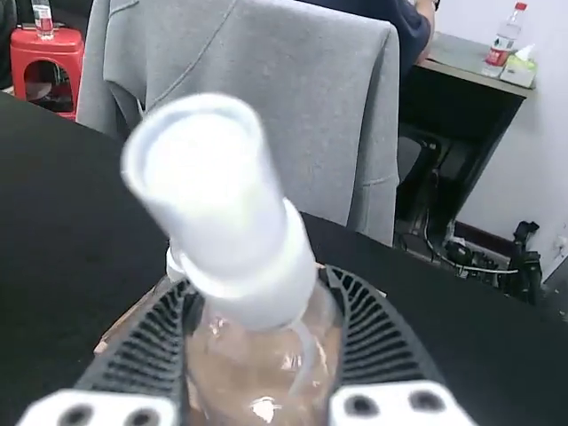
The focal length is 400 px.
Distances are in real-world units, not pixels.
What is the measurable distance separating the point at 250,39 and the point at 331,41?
105 mm

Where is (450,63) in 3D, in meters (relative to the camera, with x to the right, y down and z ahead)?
(0.510, -0.437, 1.210)

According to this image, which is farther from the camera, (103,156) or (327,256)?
(103,156)

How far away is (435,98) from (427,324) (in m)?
1.093

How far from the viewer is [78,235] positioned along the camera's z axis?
37.9cm

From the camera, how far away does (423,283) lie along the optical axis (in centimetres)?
39.5

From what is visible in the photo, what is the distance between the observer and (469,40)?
143.6 centimetres

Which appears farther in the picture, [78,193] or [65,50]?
[65,50]

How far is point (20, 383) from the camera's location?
0.268 meters

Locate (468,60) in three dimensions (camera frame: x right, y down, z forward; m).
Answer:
(0.582, -0.460, 1.252)

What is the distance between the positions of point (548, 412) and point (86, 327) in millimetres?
358

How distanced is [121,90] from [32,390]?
471 millimetres

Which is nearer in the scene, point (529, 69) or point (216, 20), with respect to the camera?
point (216, 20)

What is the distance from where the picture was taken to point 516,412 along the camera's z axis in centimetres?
30.3

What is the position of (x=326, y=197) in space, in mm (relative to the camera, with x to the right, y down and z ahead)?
(65, -17, 565)

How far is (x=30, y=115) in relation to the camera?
0.536 m

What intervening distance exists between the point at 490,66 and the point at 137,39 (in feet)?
3.634

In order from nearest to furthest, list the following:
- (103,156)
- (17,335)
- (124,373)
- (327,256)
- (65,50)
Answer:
(124,373) → (17,335) → (327,256) → (103,156) → (65,50)

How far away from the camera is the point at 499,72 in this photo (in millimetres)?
1207

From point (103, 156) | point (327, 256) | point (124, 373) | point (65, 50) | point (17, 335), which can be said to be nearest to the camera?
point (124, 373)

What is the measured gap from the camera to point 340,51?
0.481 meters

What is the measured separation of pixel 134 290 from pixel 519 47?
4.630 feet

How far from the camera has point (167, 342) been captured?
0.093m
